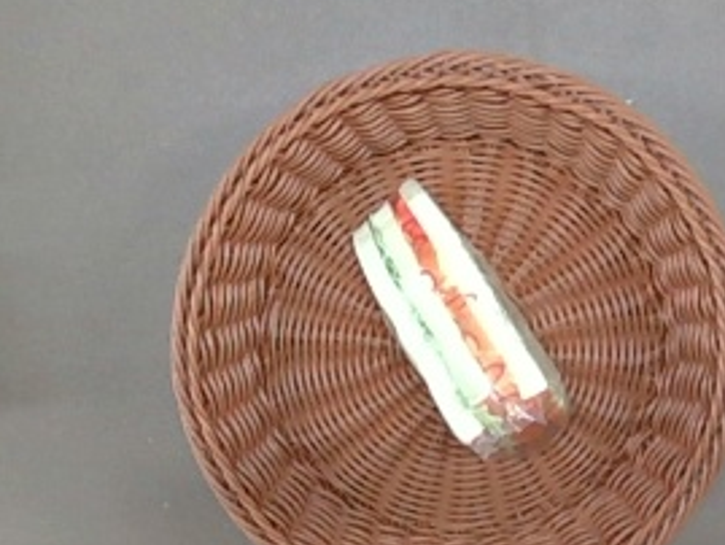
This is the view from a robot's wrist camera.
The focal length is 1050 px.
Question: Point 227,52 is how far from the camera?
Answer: Point 227,52 is at a depth of 592 millimeters.

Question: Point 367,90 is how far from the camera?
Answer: Point 367,90 is at a depth of 527 millimeters.

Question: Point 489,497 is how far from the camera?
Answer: Point 489,497 is at a depth of 572 millimeters.

